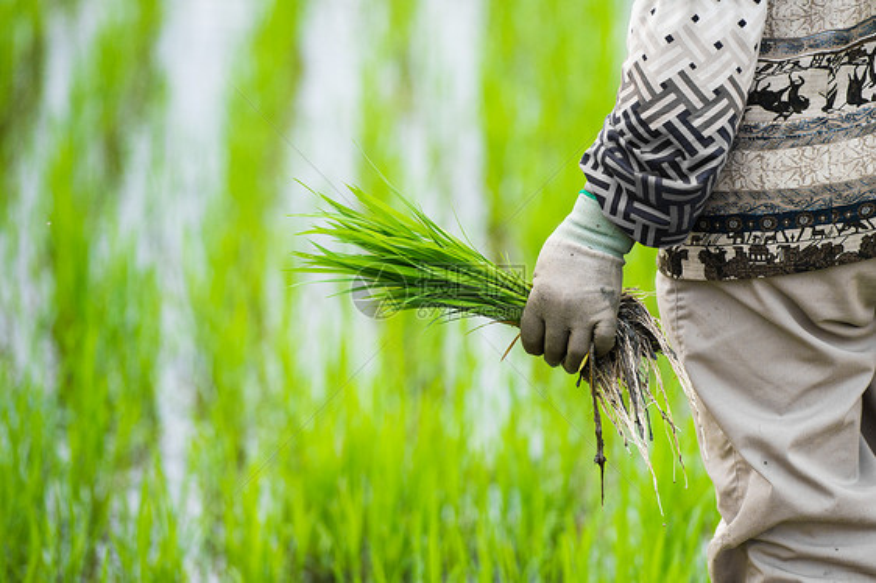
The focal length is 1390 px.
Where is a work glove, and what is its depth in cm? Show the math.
Location: (575, 289)
Opposite edges: (555, 365), (597, 203)
Apparent size = sqrt((597 - 555)^2 + (365 - 203)^2) = 167 px
Physical size ≈ 14.4 cm
Distance = focal length * physical size / apparent size = 1390 * 14.4 / 167 = 119.9 cm
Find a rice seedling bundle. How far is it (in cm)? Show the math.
Location: (493, 293)
Opposite edges: (309, 215), (689, 399)
Apparent size = sqrt((689 - 309)^2 + (399 - 215)^2) = 422 px
Physical size ≈ 40.8 cm
Distance = focal length * physical size / apparent size = 1390 * 40.8 / 422 = 134.4 cm
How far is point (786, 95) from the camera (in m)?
1.143
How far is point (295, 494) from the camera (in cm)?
167.8
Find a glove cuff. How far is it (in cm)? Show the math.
Location: (594, 228)
Opposite edges: (571, 212), (628, 251)
Apparent size = sqrt((628 - 571)^2 + (251 - 212)^2) = 69 px
Physical size ≈ 5.9 cm
Distance = focal length * physical size / apparent size = 1390 * 5.9 / 69 = 118.9 cm
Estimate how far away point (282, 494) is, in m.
1.698
